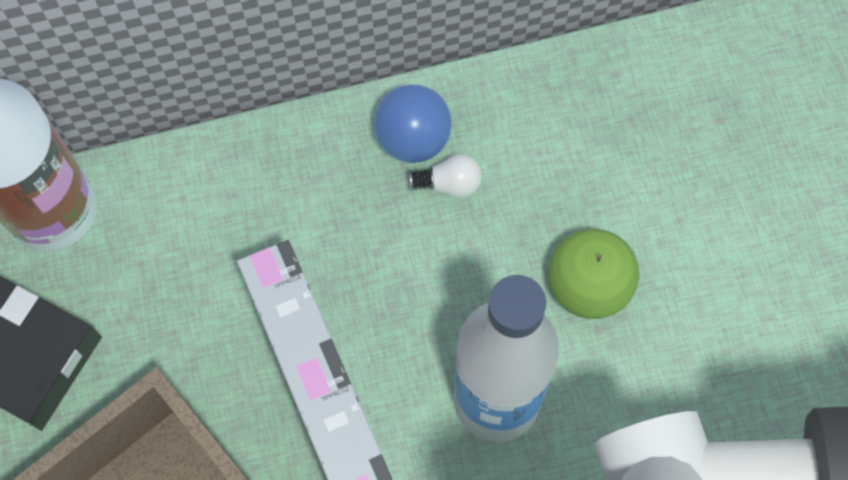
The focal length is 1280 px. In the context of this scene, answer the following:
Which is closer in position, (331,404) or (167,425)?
(331,404)

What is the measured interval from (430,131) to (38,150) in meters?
0.27

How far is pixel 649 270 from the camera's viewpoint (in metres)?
0.92

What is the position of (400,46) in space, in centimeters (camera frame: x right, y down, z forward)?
(-2.5, -20.6, 136.1)

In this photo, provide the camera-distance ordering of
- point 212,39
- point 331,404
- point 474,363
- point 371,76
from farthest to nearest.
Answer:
point 371,76 > point 212,39 > point 331,404 > point 474,363

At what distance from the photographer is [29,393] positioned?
860mm

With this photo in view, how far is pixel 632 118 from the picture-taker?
95.7cm

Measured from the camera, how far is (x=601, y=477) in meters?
0.87

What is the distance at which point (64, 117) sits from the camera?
1312 millimetres

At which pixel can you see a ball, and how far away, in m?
[412,123], 0.898 m

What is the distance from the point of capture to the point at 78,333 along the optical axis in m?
0.87

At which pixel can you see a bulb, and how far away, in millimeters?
[449,176], 912 millimeters

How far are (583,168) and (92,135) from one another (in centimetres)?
63.3

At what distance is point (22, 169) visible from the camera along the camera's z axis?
2.637 ft

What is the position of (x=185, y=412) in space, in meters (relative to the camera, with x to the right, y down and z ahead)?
(-0.151, 0.109, 0.809)

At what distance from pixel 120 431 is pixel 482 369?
258 mm

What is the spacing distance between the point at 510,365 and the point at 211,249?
11.58 inches

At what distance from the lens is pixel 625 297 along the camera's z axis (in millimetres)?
867

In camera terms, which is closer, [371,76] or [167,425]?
[167,425]
